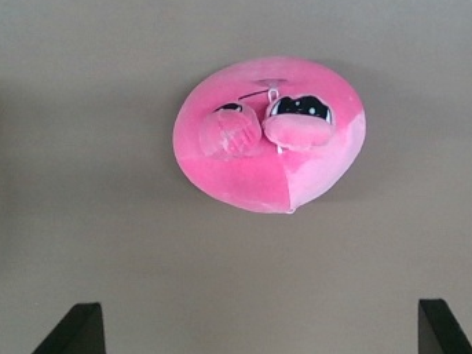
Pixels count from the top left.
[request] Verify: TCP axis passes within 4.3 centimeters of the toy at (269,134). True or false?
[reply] True.
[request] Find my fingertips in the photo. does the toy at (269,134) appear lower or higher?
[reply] Higher.
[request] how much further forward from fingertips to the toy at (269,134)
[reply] Roughly 26.2 centimeters.
